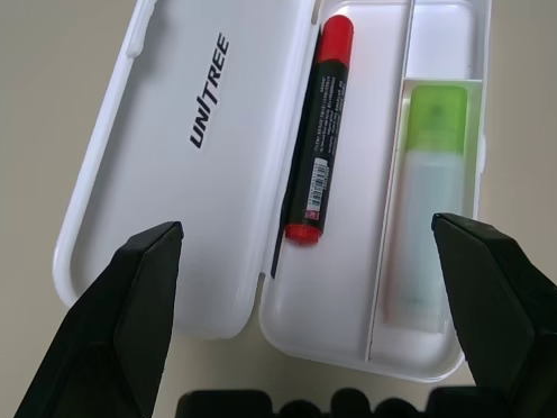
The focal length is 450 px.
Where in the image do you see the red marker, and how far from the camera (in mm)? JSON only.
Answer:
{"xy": [319, 132], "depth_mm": 212}

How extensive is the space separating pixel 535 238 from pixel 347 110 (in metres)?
0.105

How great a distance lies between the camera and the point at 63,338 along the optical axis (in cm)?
7.7

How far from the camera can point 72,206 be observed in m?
0.138

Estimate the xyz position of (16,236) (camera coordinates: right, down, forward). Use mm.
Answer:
(-150, 16, 250)

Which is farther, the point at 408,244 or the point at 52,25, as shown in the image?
the point at 52,25

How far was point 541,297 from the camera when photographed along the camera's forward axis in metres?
0.080

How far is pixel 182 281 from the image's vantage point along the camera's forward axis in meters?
0.172

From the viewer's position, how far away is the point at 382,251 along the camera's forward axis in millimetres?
195

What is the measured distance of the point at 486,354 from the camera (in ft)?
0.299

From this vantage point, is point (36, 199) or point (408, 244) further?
point (36, 199)

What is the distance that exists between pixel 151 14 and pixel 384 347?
0.160 m

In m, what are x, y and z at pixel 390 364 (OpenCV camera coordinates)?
(0.047, 0.065, 0.184)

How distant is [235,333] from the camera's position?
19.0 cm

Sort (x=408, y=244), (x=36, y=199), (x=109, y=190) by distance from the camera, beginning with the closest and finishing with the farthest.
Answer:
(x=109, y=190) < (x=408, y=244) < (x=36, y=199)

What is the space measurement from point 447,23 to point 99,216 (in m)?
0.197

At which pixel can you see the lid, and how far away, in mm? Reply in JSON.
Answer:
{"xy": [180, 199], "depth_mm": 174}

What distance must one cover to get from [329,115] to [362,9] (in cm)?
7.4

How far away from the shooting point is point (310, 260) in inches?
8.00
